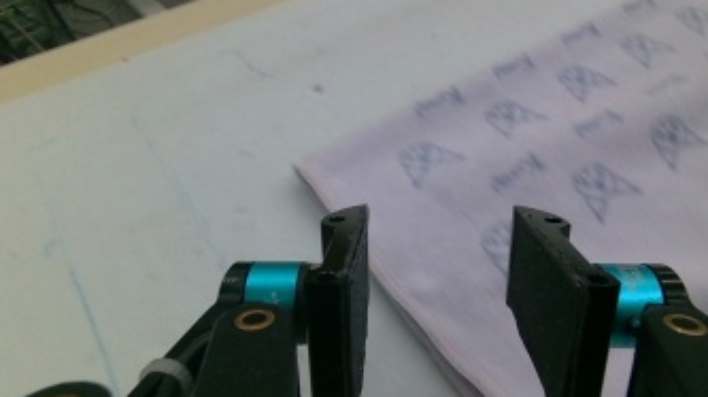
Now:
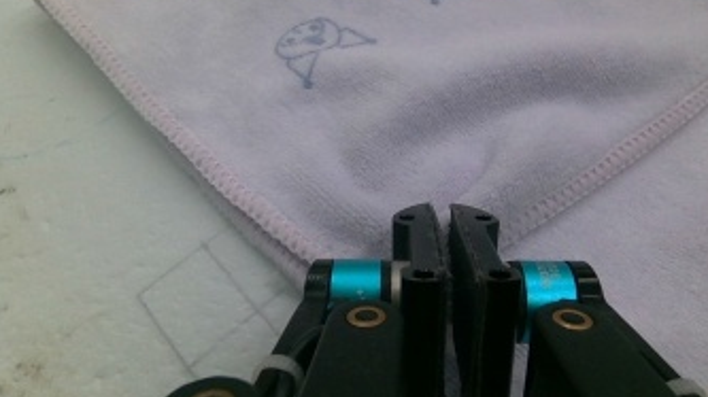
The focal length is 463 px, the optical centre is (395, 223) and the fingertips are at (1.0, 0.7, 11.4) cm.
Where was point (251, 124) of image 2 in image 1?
[469, 309]
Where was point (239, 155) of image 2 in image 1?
[461, 332]
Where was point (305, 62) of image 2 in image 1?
[505, 260]
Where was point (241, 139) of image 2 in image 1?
[462, 318]
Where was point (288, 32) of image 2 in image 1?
[491, 232]
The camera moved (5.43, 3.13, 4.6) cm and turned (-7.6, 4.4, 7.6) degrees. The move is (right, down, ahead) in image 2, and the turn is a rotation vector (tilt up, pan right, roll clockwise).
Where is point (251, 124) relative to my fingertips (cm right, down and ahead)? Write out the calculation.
Same point in image 1: (469, 309)
Lens distortion: small
Corrected for the turn = (469, 309) rotated by (7.6, -4.4, -7.6) degrees = (439, 238)
Shift in x = 439 - 251 = 188 px
Pixels from centre = 439 - 395 = 44 px
Depth = (focal length * move right - pixels from centre * move ahead) / shift = (463 * 5.43 - 44 * 4.6) / 188 = (2514.09 - 202.4) / 188 = 2311.69 / 188 = 12.3 cm
Right of the camera = (x - centre x) * depth / focal length = (251 - 395) * 12.3 / 463 = -3.8 cm
Down from the camera = (y - centre y) * depth / focal length = (124 - 223) * 12.3 / 463 = -2.6 cm
From the fingertips = (right, down, depth) - fingertips = (-3.8, -2.6, 12.3) - (1.0, 0.7, 11.4) = (-4.8, -3.3, 0.9) cm
Between the fingers? no
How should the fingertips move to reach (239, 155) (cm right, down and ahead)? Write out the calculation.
Same point in image 1: (461, 332)
Lens distortion: small
Corrected for the turn = (461, 332) rotated by (7.6, -4.4, -7.6) degrees = (434, 261)
Shift in x = 434 - 239 = 195 px
Pixels from centre = 434 - 395 = 39 px
Depth = (focal length * move right - pixels from centre * move ahead) / shift = (463 * 5.43 - 39 * 4.6) / 195 = (2514.09 - 179.4) / 195 = 2334.69 / 195 = 12.0 cm
Right of the camera = (x - centre x) * depth / focal length = (239 - 395) * 12.0 / 463 = -4.0 cm
Down from the camera = (y - centre y) * depth / focal length = (155 - 223) * 12.0 / 463 = -1.8 cm
From the fingertips = (right, down, depth) - fingertips = (-4.0, -1.8, 12.0) - (1.0, 0.7, 11.4) = (-5.0, -2.5, 0.6) cm
Between the fingers? no
